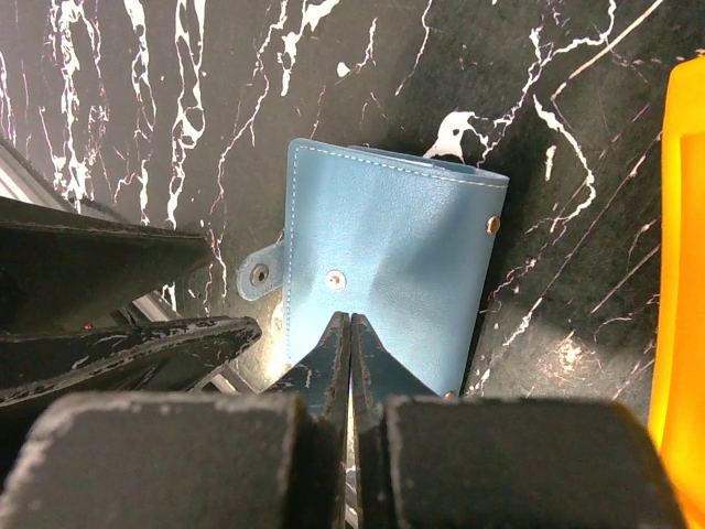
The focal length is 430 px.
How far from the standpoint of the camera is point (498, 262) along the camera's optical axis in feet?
0.524

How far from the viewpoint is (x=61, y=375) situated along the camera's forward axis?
0.347ft

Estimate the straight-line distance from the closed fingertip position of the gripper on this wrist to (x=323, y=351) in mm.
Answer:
43

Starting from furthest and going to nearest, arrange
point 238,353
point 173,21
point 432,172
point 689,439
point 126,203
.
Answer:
point 126,203, point 173,21, point 238,353, point 432,172, point 689,439

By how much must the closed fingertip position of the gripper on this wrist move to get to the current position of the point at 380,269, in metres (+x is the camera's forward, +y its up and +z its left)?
(0.009, 0.019, -0.010)

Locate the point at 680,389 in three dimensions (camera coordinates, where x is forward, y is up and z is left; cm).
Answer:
(10.4, -2.9, -7.9)

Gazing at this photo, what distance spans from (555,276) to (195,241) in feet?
0.451

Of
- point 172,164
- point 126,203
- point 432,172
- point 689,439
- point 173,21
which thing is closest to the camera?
point 689,439

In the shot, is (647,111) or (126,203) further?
(126,203)

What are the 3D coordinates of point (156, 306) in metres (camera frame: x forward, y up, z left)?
(0.321, -0.028, 0.150)

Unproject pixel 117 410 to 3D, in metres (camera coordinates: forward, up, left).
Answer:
(0.034, -0.011, 0.019)

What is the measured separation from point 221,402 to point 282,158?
18.7 centimetres

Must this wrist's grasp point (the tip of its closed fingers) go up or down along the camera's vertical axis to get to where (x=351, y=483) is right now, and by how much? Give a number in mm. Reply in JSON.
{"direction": "down", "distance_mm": 28}

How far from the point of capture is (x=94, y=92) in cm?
29.7

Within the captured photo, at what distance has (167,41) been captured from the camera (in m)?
0.238

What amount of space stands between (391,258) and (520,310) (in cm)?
5.2

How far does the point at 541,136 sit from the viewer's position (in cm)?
14.0

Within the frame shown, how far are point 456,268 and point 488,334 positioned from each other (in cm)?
4.0

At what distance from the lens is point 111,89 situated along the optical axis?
284 millimetres

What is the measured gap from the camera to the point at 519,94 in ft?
0.460

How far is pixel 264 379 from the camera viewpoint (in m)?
0.265

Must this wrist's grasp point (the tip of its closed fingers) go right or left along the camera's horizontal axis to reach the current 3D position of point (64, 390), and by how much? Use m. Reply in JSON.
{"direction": "left", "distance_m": 0.074}

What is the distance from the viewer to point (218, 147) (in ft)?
0.769

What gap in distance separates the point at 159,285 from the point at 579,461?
17.7 cm

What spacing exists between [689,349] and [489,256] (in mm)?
61

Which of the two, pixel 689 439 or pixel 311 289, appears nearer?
pixel 689 439

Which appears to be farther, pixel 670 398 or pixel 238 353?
pixel 238 353
